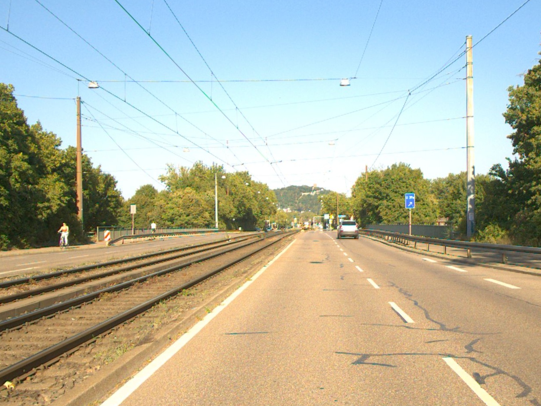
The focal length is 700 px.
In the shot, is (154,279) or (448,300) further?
(154,279)

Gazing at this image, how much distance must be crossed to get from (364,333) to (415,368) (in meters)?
2.50

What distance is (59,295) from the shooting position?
14.1 metres

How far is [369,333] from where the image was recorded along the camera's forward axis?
32.1 ft

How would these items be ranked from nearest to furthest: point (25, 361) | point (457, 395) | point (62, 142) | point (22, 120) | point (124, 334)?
point (457, 395), point (25, 361), point (124, 334), point (22, 120), point (62, 142)

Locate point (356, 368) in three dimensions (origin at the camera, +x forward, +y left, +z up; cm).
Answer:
(742, -92, -169)

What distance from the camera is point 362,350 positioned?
8492mm

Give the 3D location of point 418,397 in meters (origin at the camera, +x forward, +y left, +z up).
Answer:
(6.13, -1.32, -1.66)

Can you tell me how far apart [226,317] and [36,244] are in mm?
43753

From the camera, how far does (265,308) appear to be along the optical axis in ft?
41.7

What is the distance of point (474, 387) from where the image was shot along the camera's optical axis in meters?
6.45

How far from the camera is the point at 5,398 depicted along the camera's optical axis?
6.36 meters

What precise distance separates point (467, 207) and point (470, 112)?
227 inches

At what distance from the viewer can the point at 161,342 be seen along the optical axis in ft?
27.9

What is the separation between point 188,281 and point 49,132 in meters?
47.8

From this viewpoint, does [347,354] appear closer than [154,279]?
Yes

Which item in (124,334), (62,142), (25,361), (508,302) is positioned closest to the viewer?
(25,361)

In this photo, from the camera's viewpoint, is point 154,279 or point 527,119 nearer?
point 154,279

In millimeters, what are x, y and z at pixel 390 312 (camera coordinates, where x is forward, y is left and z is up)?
(12024, -2085, -1823)

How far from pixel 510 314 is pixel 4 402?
844 centimetres

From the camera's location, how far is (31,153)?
53016 millimetres

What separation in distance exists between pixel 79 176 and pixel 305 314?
176ft

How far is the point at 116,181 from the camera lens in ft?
253
